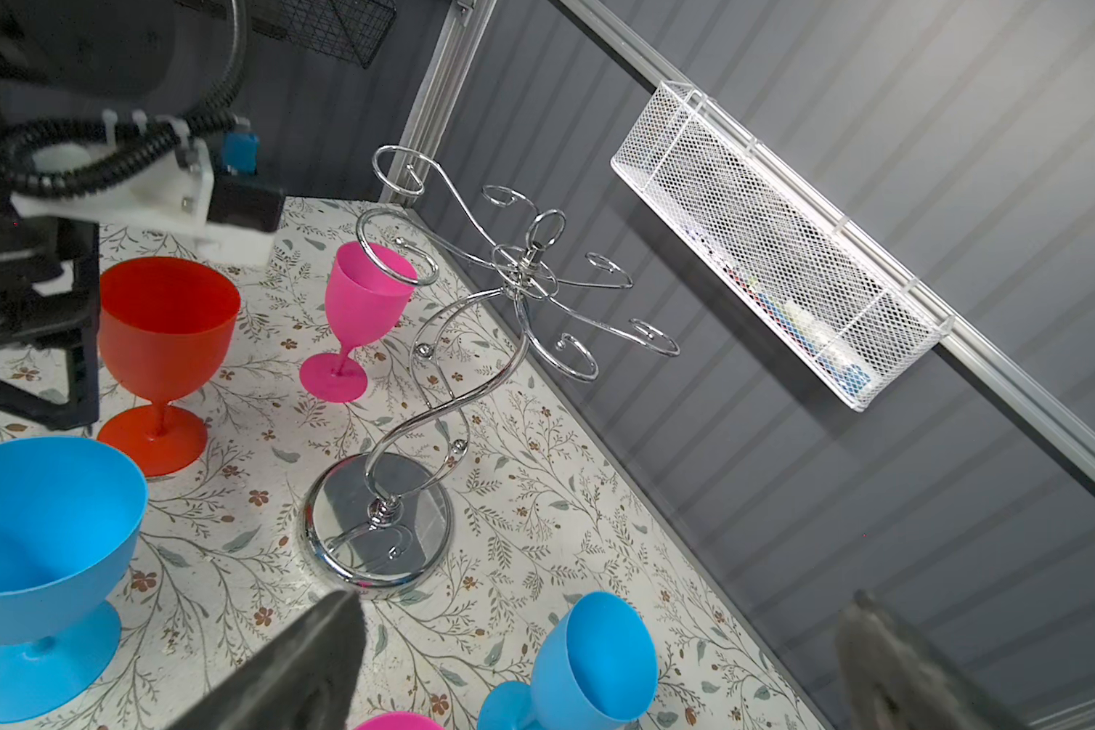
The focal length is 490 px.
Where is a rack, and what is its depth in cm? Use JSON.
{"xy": [854, 325], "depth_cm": 48.7}
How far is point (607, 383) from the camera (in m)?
0.810
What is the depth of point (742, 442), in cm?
69.9
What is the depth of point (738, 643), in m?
0.669
